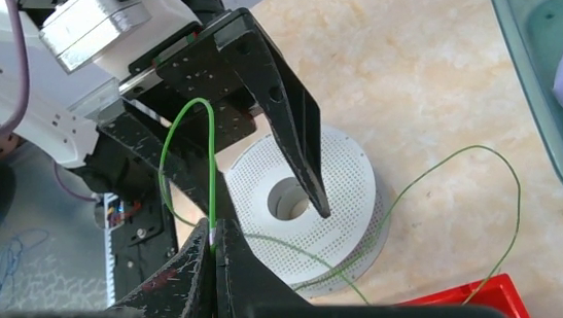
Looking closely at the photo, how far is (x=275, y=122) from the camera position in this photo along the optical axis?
25.2 centimetres

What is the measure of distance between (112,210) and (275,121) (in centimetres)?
56.3

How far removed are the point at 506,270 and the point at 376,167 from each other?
0.590 ft

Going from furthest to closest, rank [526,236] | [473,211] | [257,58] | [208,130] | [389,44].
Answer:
[389,44], [473,211], [526,236], [208,130], [257,58]

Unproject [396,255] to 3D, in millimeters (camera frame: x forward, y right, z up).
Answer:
(508, 126, -107)

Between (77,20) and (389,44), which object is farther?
(389,44)

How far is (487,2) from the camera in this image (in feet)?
1.992

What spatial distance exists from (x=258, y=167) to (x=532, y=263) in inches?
11.94

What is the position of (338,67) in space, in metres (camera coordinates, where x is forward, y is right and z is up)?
(0.667, 0.080, 0.134)

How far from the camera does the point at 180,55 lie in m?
0.233

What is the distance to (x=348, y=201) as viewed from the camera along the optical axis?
0.487m

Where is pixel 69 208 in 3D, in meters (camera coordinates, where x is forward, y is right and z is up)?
(0.780, -0.391, -0.091)

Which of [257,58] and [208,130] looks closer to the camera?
[257,58]

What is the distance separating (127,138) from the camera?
0.828 feet

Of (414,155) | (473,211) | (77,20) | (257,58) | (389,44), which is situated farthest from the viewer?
(389,44)

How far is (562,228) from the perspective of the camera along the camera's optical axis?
1.493 feet

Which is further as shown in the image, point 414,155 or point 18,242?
point 18,242

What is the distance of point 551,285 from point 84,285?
61.7cm

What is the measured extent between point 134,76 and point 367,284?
0.366 meters

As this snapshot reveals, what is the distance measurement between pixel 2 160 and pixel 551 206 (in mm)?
1028

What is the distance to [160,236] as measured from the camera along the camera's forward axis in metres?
0.657

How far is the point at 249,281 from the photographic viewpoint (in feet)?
0.294

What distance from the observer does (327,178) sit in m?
0.511
